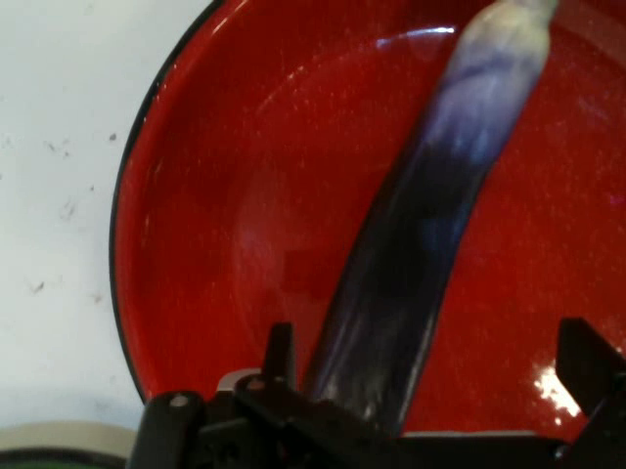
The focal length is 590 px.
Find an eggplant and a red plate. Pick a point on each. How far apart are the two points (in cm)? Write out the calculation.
Eggplant: at (439, 194), depth ~ 20.7 cm
Red plate: at (245, 194), depth ~ 23.8 cm
Gap in the image plane ~ 7.1 cm
Depth gap = 23.8 - 20.7 = 3.1 cm
Straight-line distance = sqrt(gap in the image plane**2 + depth gap**2) = sqrt(7.1**2 + 3.1**2) = 7.7 cm
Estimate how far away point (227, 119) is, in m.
0.230
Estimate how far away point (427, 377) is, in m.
0.243
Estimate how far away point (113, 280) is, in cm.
21.7
